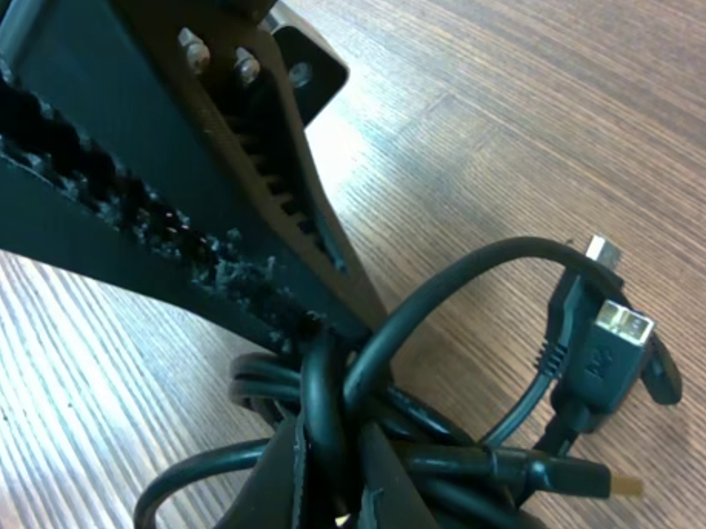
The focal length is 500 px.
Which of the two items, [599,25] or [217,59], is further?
[599,25]

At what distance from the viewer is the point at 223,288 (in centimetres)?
9.0

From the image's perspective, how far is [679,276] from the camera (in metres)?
0.227

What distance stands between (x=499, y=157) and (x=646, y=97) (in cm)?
8.0

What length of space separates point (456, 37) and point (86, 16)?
0.263 meters

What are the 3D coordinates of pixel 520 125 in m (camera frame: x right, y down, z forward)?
(0.088, -0.073, 0.265)

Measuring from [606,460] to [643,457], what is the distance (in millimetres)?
14

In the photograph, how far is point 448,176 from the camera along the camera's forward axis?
0.263 metres

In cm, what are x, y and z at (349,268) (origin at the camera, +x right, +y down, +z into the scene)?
(-0.1, 0.1, 10.5)

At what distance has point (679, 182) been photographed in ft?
0.791

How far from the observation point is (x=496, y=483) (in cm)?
10.5

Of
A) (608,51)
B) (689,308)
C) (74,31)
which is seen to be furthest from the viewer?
(608,51)

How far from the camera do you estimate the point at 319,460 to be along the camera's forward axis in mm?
85

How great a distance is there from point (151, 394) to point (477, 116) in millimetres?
225

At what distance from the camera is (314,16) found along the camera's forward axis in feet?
1.036

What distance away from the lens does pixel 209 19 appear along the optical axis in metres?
0.098

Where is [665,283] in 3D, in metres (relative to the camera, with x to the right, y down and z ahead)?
(0.139, 0.009, 0.227)

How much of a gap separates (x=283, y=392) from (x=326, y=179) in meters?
0.185

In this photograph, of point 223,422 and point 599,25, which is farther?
point 599,25

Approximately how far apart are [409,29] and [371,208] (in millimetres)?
119

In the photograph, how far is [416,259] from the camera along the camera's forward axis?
25.0cm

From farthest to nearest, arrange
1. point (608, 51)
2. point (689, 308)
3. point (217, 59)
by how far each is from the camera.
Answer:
1. point (608, 51)
2. point (689, 308)
3. point (217, 59)

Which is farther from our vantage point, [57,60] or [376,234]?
[376,234]
